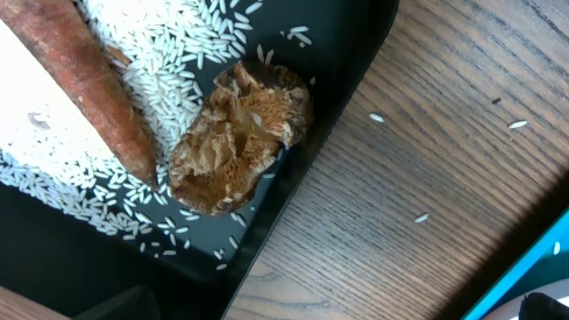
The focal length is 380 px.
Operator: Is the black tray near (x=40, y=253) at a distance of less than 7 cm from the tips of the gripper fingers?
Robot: No
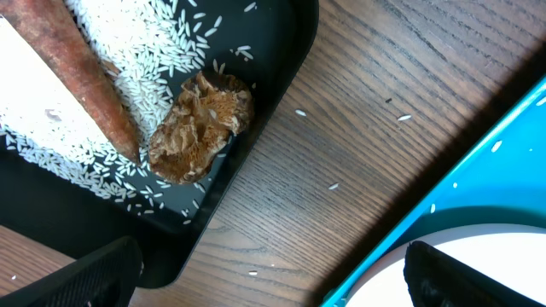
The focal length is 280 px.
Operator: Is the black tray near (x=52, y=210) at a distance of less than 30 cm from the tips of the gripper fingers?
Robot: Yes
